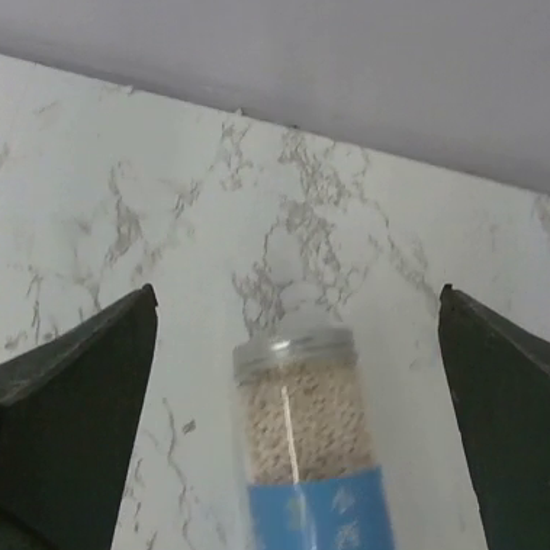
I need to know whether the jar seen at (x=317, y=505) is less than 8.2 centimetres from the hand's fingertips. nope
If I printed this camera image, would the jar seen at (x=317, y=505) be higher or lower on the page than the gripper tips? lower
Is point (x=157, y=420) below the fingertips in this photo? yep
